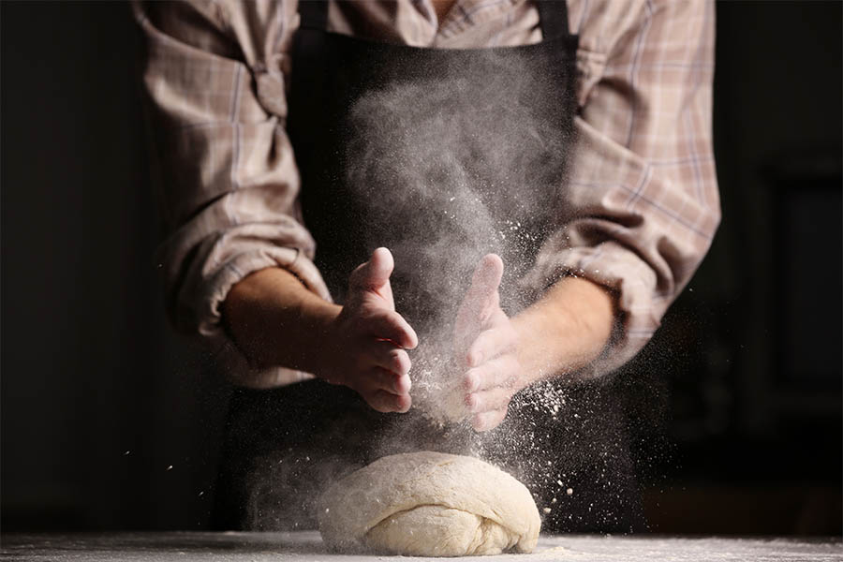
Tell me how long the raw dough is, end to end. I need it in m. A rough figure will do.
Around 0.2 m long.

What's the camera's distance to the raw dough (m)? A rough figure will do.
I'd estimate 1.3 m.

